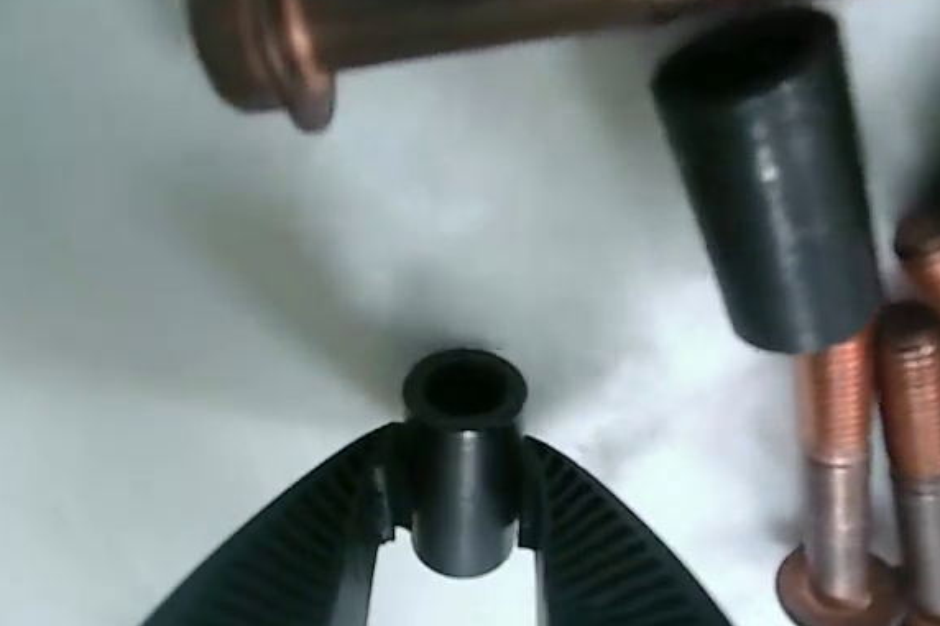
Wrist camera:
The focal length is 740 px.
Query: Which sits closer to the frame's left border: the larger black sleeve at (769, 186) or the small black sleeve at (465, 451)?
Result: the small black sleeve
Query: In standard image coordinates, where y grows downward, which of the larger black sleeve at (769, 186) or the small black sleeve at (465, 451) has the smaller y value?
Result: the larger black sleeve
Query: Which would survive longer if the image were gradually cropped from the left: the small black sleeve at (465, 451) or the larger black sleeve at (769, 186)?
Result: the larger black sleeve
